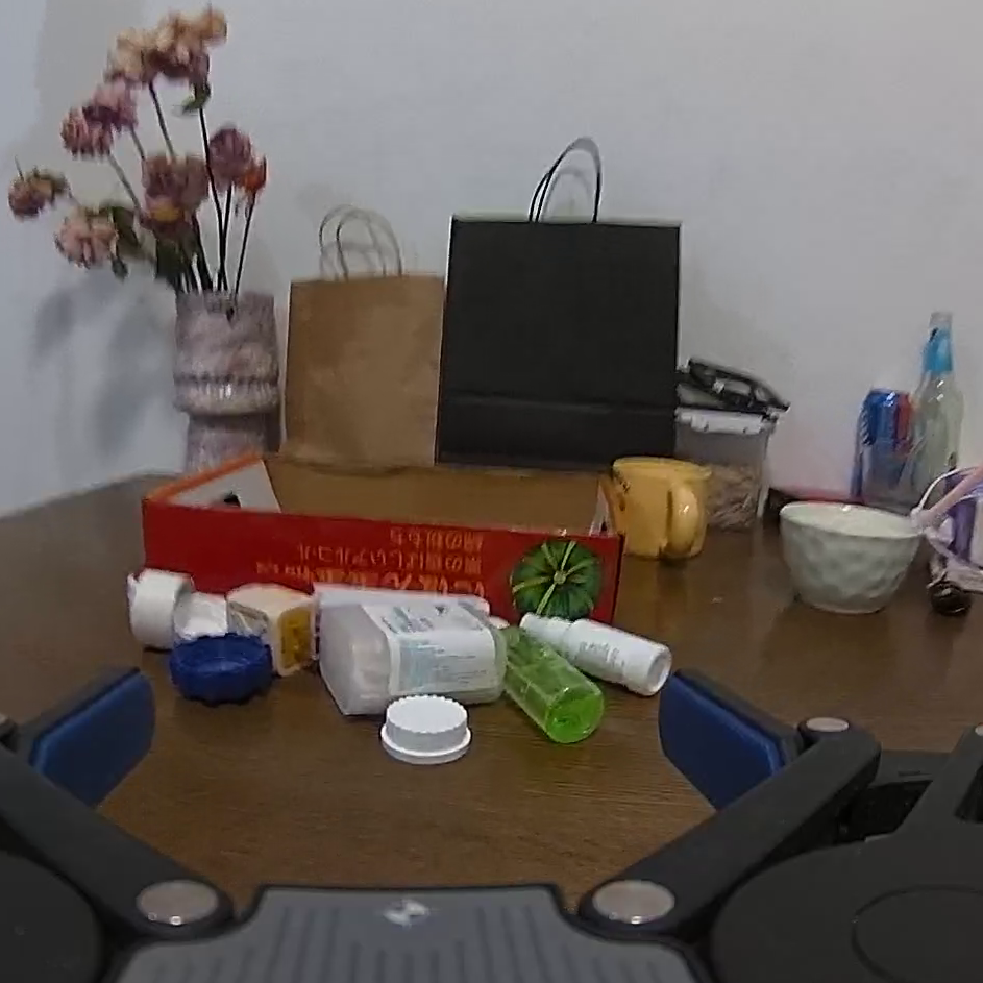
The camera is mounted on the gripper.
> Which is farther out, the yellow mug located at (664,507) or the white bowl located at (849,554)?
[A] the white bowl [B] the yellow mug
B
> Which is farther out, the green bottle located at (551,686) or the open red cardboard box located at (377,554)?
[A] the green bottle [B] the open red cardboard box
B
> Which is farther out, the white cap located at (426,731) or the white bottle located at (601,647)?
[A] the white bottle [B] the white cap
A
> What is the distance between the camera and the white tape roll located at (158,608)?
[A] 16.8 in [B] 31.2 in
A
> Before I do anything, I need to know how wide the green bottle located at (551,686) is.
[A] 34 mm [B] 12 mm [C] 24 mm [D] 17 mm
A
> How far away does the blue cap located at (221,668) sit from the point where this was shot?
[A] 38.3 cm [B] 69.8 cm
A
